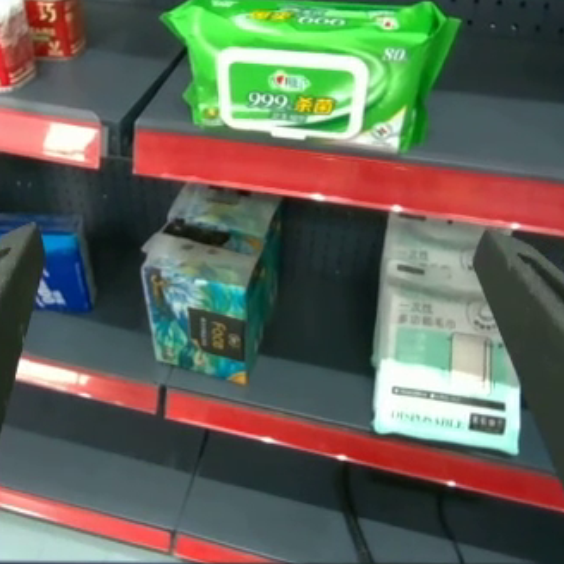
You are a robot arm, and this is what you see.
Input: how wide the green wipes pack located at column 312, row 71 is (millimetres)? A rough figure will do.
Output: 105
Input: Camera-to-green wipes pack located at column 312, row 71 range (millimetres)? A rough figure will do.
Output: 421
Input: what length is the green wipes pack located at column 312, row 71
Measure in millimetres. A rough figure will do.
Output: 187
